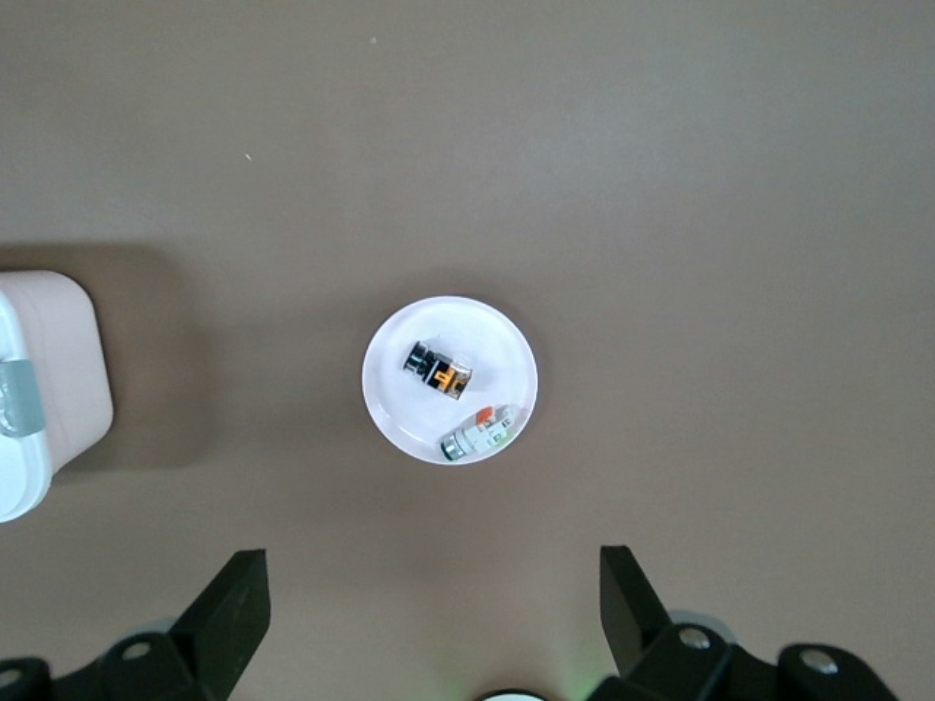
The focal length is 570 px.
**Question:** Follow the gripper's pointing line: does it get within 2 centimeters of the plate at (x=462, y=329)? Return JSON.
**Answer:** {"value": false}

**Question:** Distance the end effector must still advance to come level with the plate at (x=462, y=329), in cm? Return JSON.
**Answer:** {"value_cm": 43.9}

